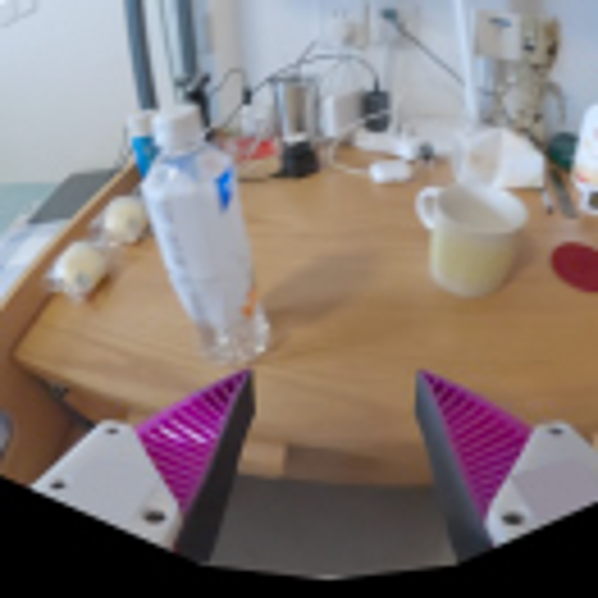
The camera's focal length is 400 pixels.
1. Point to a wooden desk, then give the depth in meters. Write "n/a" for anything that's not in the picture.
[344, 312], 0.36 metres
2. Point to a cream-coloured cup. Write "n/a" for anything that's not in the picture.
[477, 239]
